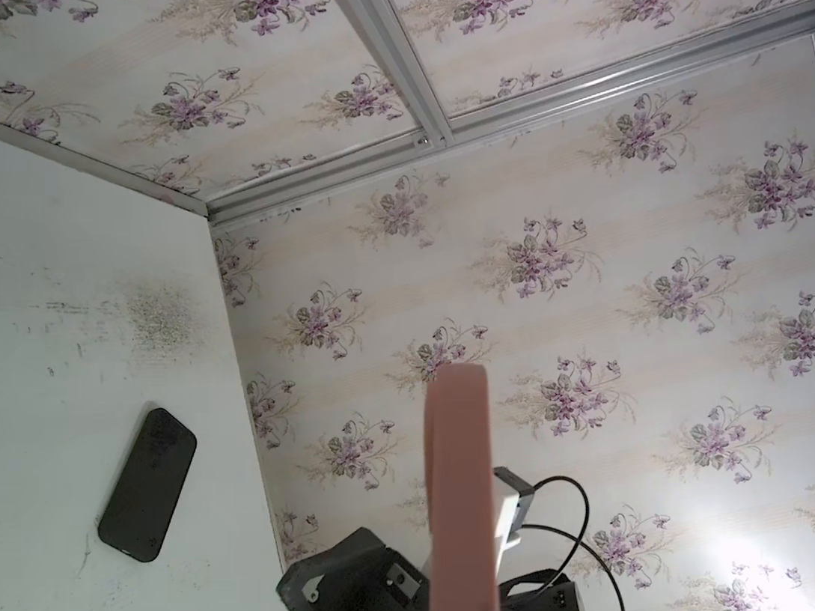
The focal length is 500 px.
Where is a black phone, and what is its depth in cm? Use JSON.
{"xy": [134, 523], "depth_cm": 52.8}
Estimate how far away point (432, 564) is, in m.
0.08
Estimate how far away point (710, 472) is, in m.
0.78
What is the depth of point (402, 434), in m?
0.84
